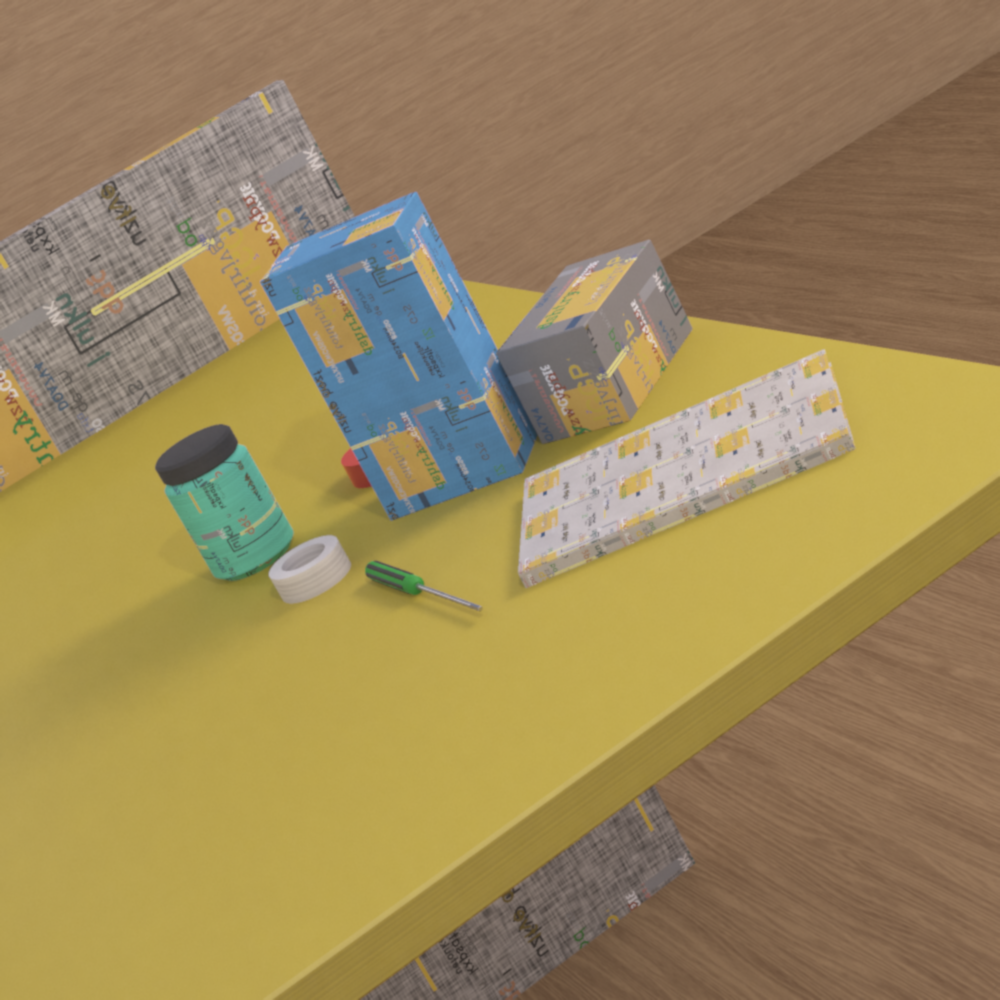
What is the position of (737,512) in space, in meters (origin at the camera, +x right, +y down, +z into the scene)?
(0.133, 0.007, 1.230)

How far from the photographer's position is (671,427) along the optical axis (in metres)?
1.360

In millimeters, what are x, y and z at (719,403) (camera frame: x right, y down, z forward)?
(136, -60, 1358)

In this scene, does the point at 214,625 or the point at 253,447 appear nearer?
the point at 214,625

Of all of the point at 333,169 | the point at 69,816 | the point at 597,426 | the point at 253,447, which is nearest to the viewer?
the point at 69,816

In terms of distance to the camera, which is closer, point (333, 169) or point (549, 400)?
point (549, 400)

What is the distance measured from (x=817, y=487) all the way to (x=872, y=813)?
1.191 m

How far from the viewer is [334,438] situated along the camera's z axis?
5.569 ft

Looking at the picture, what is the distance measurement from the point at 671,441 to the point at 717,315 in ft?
8.676

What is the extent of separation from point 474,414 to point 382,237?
0.432 ft

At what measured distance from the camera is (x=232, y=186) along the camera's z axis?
2.074 m

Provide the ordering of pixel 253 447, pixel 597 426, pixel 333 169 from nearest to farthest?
pixel 597 426 < pixel 253 447 < pixel 333 169

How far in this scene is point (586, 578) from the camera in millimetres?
1247

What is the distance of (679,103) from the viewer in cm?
435.4

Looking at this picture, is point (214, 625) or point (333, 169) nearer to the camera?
point (214, 625)

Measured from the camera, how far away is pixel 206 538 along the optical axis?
1.497 metres

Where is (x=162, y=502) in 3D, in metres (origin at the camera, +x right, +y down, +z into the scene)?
(-0.270, 0.002, 1.760)

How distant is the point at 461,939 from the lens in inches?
90.54

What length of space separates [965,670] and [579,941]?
0.542 m

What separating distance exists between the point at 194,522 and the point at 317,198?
2.257 ft

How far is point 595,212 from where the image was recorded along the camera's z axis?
4334mm

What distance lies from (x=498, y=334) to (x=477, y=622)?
0.516 metres

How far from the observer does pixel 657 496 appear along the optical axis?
1.275 m
